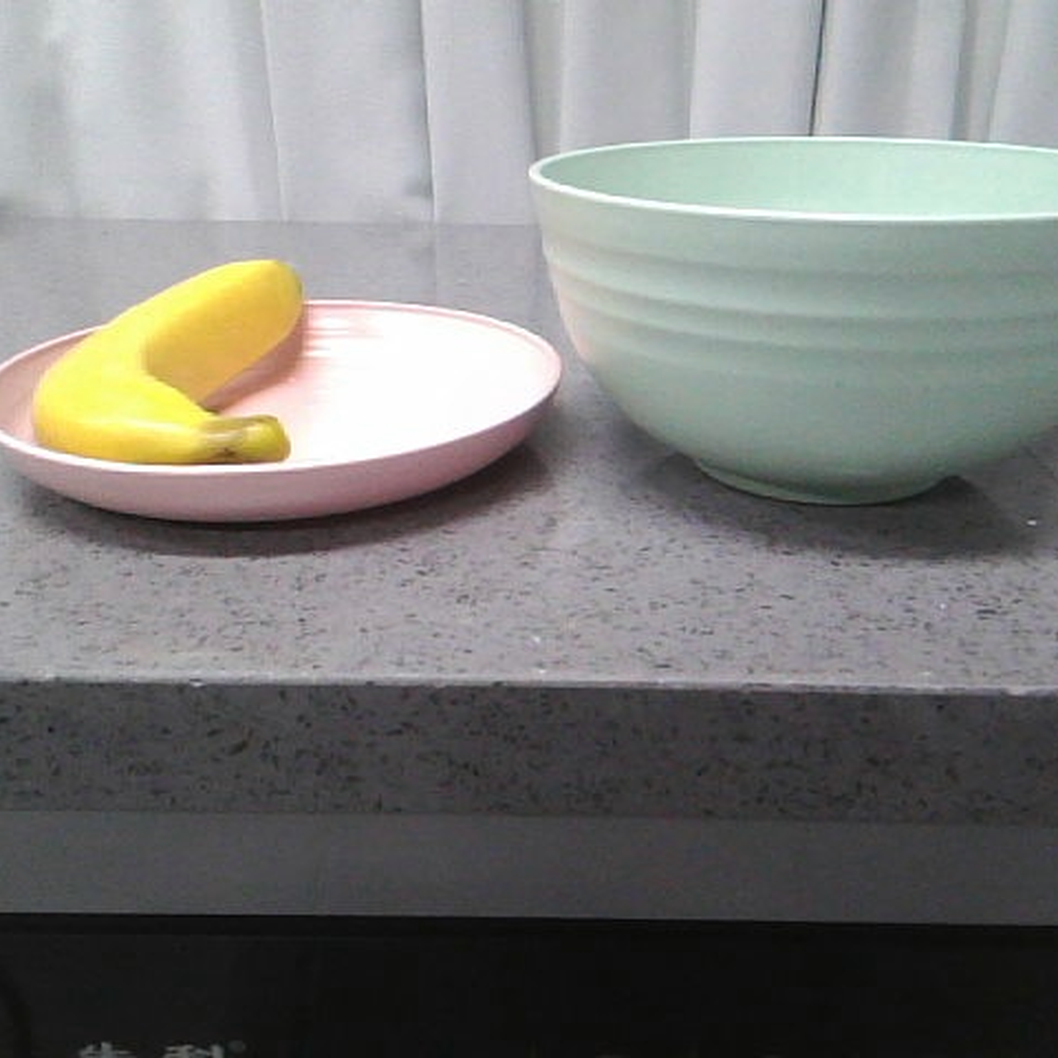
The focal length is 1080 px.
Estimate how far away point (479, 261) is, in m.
0.848
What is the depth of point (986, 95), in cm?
82.6
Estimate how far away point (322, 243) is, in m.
0.846
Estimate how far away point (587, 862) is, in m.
0.297
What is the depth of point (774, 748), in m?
0.257
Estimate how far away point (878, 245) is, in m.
0.255
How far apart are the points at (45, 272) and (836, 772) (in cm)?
80.6
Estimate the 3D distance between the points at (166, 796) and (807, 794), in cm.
15.7
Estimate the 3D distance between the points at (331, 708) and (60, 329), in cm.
74.3
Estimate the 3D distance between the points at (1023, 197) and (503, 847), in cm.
29.4
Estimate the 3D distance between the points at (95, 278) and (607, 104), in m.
0.430
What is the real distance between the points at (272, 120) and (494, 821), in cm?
67.9
